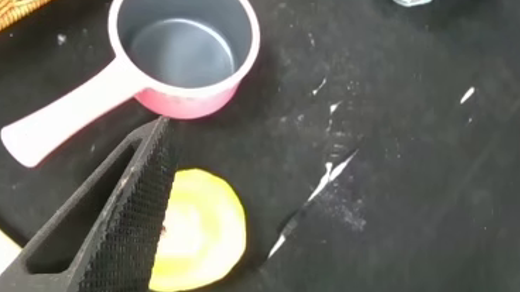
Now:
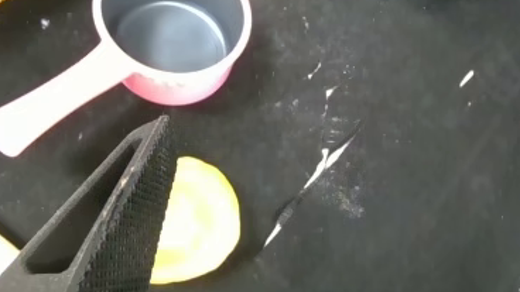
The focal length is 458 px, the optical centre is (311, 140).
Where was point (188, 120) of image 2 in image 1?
[196, 133]
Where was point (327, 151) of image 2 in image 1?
[330, 165]
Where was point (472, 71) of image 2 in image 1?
[473, 88]
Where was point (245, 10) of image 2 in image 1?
[253, 28]
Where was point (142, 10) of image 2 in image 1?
[154, 27]
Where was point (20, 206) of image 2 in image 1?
[35, 215]
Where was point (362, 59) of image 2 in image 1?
[365, 76]
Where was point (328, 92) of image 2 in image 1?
[332, 107]
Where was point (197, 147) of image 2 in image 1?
[204, 160]
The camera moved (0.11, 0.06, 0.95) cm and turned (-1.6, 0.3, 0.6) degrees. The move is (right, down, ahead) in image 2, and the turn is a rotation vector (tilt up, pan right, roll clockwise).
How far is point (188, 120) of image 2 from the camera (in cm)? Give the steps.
Same point in image 1: (196, 133)
Lens distortion: small
With the camera's turn undone = (196, 133) rotated by (1.6, -0.3, -0.6) degrees = (193, 121)
Shift in x = 193 − 188 = 5 px, too small to triangulate
Depth by eye ≈ 30.3 cm
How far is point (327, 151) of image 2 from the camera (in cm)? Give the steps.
Same point in image 1: (330, 165)
Lens distortion: small
With the camera's turn undone = (330, 165) rotated by (1.6, -0.3, -0.6) degrees = (328, 152)
Shift in x = 328 − 327 = 1 px, too small to triangulate
Depth by eye ≈ 32.9 cm
